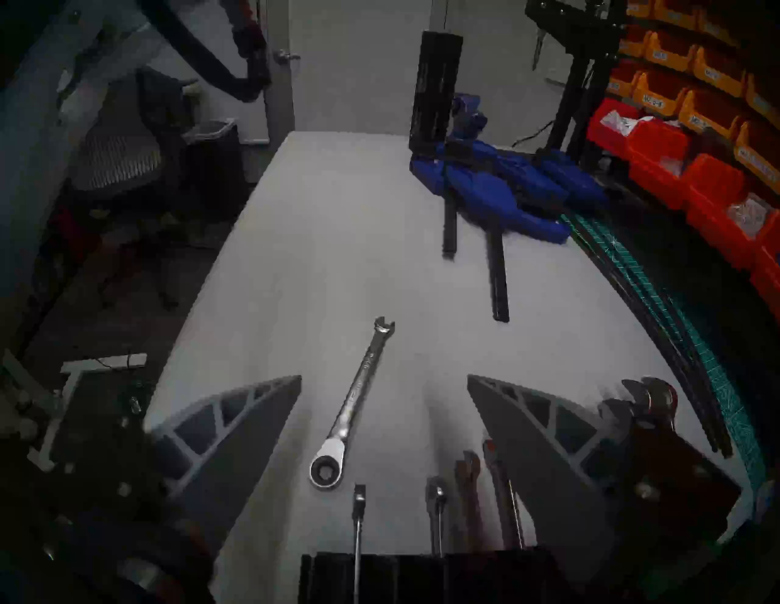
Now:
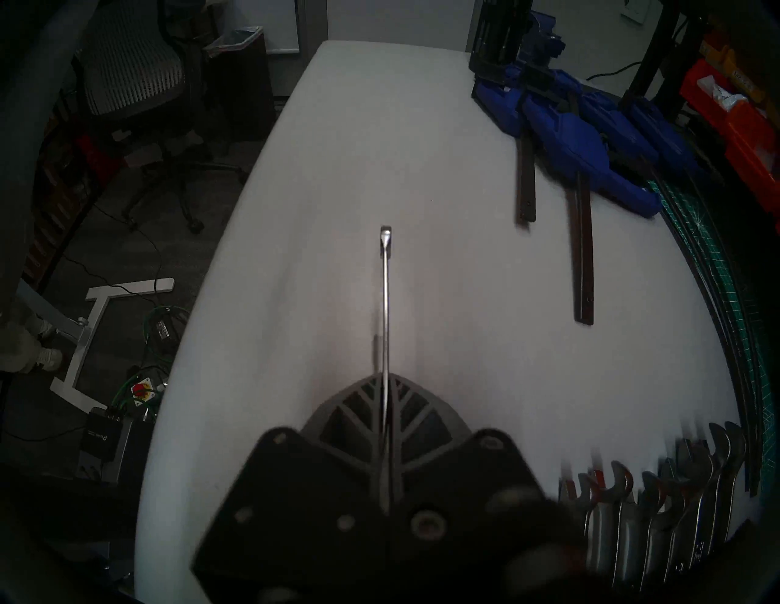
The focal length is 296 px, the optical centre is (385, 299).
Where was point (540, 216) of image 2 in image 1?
[463, 251]
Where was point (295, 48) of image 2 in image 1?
[265, 138]
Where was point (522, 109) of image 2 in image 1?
[446, 174]
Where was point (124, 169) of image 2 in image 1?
[101, 248]
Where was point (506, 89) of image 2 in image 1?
[435, 161]
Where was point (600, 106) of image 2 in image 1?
[514, 164]
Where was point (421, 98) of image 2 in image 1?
[368, 174]
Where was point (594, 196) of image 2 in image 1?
[509, 233]
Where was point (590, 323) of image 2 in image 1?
[506, 320]
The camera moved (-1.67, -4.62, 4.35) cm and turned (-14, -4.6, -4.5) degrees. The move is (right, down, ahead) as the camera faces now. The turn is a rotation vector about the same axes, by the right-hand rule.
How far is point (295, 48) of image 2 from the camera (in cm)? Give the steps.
Same point in image 1: (265, 138)
Lens distortion: too large to triangulate
Depth ≈ 155.3 cm
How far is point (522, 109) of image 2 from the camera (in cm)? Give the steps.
Same point in image 1: (446, 174)
Lens distortion: too large to triangulate
Depth ≈ 26.9 cm
